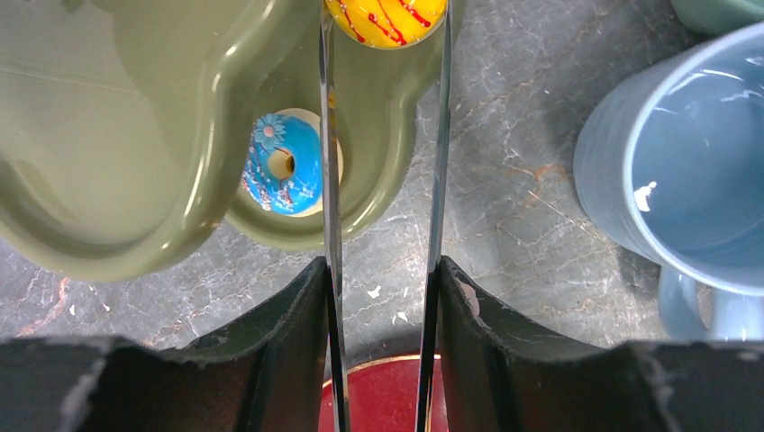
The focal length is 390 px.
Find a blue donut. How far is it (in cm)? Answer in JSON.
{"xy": [281, 164], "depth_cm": 24.1}
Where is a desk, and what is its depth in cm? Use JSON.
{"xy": [522, 180], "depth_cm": 23.1}
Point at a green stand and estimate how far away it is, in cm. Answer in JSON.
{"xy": [117, 180], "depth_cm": 14.1}
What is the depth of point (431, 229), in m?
0.248
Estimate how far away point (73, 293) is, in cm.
37.0
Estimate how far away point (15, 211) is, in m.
0.159
